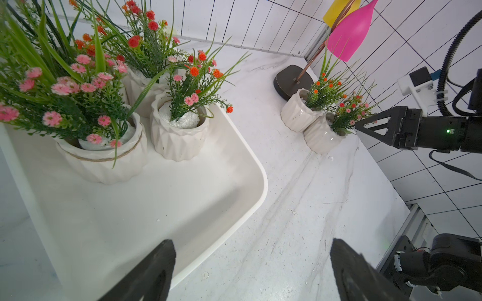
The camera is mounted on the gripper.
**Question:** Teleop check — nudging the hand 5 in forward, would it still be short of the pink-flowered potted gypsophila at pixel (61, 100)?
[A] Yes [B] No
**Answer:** B

